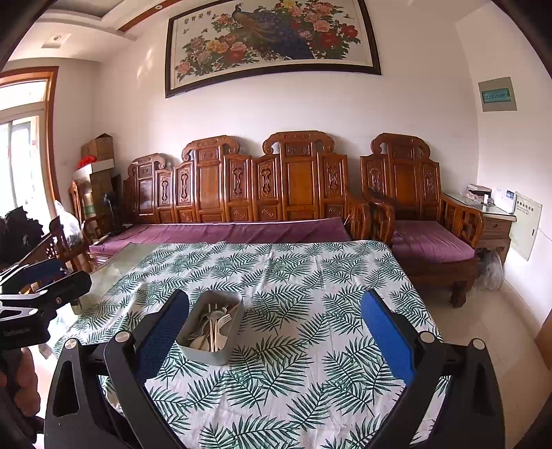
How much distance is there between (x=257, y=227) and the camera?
143.4cm

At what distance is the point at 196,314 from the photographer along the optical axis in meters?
0.50

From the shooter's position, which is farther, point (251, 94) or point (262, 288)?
point (251, 94)

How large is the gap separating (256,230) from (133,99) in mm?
1868

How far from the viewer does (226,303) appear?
22.17 inches

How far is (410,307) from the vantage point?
48.5 cm

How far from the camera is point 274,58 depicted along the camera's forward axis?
1.22 metres

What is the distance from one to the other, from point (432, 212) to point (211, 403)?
176.0 centimetres

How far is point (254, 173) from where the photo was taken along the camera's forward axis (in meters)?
1.53

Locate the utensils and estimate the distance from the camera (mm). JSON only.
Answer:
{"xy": [212, 326], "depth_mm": 484}

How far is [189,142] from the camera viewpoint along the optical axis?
5.091 ft

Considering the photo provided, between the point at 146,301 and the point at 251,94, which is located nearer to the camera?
the point at 146,301

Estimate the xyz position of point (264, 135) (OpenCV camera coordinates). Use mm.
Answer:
(-81, -738, 1483)

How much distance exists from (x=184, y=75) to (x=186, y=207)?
3.903 ft

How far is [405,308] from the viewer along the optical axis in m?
0.49

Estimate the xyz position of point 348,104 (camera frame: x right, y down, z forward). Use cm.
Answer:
(54.4, -94.9, 129.4)

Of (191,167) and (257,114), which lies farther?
(191,167)

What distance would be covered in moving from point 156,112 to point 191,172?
2.436ft
